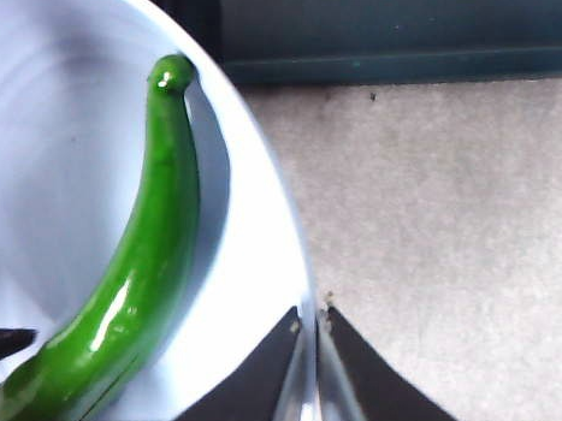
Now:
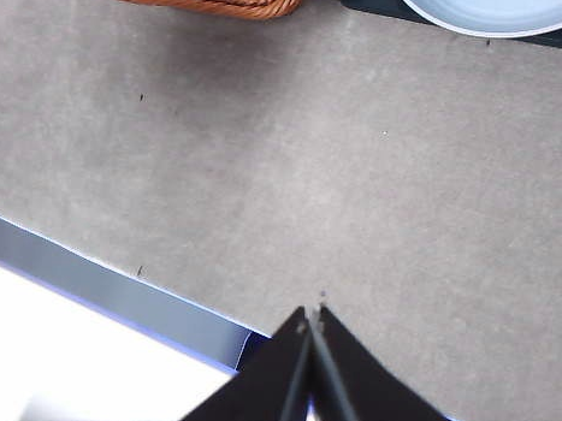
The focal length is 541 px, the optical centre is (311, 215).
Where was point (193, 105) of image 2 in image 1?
hidden
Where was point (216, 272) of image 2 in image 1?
out of view
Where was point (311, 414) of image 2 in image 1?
moved
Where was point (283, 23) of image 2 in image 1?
hidden
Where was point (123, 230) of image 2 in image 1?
out of view
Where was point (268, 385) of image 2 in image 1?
on the gripper
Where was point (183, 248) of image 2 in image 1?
out of view
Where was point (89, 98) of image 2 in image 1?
out of view
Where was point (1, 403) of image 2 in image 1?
out of view
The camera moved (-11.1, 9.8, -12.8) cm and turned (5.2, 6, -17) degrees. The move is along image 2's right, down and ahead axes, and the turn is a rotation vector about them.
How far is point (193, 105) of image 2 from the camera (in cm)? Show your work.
Match in image 1: hidden, so can't triangulate
Depth ≈ 47.0 cm
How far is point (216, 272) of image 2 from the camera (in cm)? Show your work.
Match in image 1: out of view, so can't triangulate
Depth ≈ 43.4 cm
